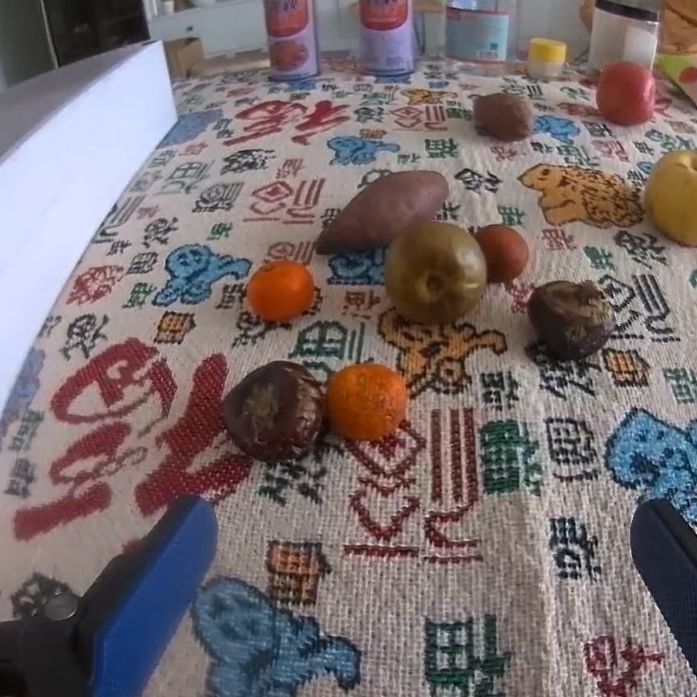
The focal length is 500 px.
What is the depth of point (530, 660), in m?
0.139
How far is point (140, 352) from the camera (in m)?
0.232
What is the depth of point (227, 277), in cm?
27.1
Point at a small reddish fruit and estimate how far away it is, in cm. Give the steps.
Pixel: (501, 253)
Edges: (497, 224), (513, 281)
Span in the image = √((513 − 497)² + (281 − 224)²) = 59 px
Physical span ≈ 3.1 cm
Distance = focal length × physical span / span in the image = 500 × 3.1 / 59 = 26.3 cm
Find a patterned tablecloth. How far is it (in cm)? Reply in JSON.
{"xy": [509, 487], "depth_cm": 18.4}
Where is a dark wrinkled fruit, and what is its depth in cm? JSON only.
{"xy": [274, 411], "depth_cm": 17.8}
